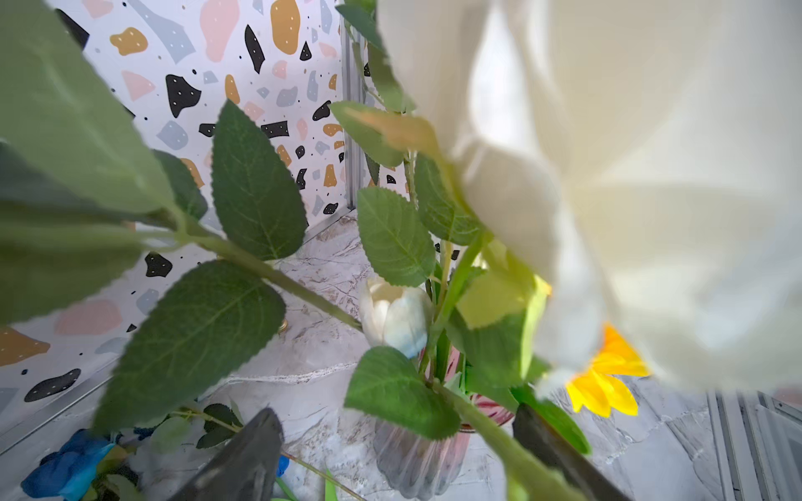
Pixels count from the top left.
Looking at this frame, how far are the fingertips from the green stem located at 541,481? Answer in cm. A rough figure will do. 5cm
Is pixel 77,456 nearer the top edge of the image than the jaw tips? no
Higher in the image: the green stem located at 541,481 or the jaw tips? the jaw tips
